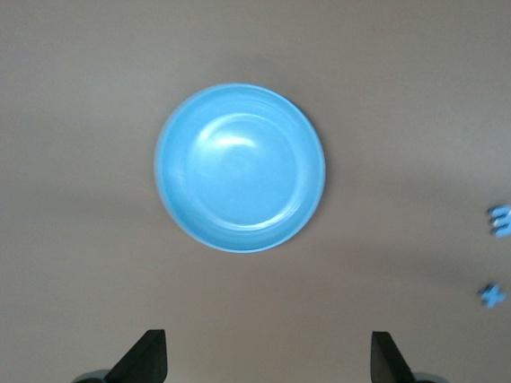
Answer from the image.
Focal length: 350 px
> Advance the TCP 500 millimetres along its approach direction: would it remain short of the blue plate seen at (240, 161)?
No.
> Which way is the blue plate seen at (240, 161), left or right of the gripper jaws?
Left.
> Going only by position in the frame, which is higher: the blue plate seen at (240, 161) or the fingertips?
The blue plate seen at (240, 161).
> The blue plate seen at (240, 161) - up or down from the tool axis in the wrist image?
Up.
